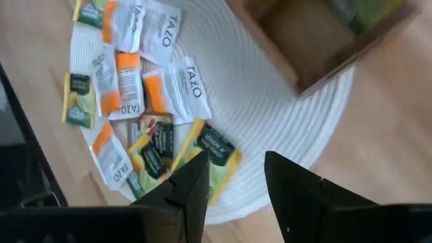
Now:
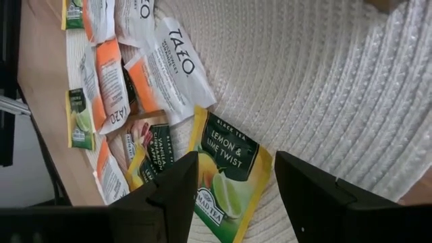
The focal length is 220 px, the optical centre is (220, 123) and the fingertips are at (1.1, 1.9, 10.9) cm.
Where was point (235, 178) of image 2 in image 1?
[217, 164]
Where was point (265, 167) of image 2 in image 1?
[236, 160]
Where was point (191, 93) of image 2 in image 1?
[195, 108]
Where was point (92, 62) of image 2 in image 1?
[113, 63]
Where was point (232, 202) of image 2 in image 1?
[213, 177]
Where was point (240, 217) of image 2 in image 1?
[217, 186]
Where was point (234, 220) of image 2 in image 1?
[213, 188]
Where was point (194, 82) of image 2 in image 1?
[199, 102]
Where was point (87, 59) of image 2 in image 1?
[106, 59]
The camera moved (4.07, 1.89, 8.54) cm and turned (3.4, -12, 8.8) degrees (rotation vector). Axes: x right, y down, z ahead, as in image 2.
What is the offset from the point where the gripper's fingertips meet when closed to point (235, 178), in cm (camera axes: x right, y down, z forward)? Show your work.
In image 1: (217, 164)
Lens distortion: small
Corrected for the turn = (217, 164) rotated by (-3.4, 12, -8.8) degrees = (271, 175)
Shift in x = 271 - 235 = 36 px
Pixels from centre = 271 - 220 = 51 px
Depth = (focal length * move right - pixels from centre * move ahead) / shift = (220 * 4.07 - 51 * 8.54) / 36 = (895.4 - 435.54) / 36 = 459.86 / 36 = 12.8 cm
Right of the camera = (x - centre x) * depth / focal length = (235 - 220) * 12.8 / 220 = 0.9 cm
Down from the camera = (y - centre y) * depth / focal length = (178 - 123) * 12.8 / 220 = 3.2 cm
From the fingertips = (right, down, depth) - fingertips = (0.9, 3.2, 12.8) - (1.1, 1.9, 10.9) = (-0.2, 1.3, 1.9) cm
Would the fingertips close on that exact spot? no
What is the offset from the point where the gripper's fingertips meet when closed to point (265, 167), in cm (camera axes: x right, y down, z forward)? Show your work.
In image 1: (236, 160)
Lens distortion: small
Corrected for the turn = (236, 160) rotated by (-3.4, 12, -8.8) degrees = (291, 169)
Shift in x = 291 - 265 = 26 px
Pixels from centre = 291 - 220 = 71 px
Depth = (focal length * move right - pixels from centre * move ahead) / shift = (220 * 4.07 - 71 * 8.54) / 26 = (895.4 - 606.34) / 26 = 289.06 / 26 = 11.1 cm
Right of the camera = (x - centre x) * depth / focal length = (265 - 220) * 11.1 / 220 = 2.3 cm
Down from the camera = (y - centre y) * depth / focal length = (167 - 123) * 11.1 / 220 = 2.2 cm
From the fingertips = (right, down, depth) - fingertips = (2.3, 2.2, 11.1) - (1.1, 1.9, 10.9) = (1.2, 0.3, 0.2) cm
Would the fingertips close on that exact spot? yes
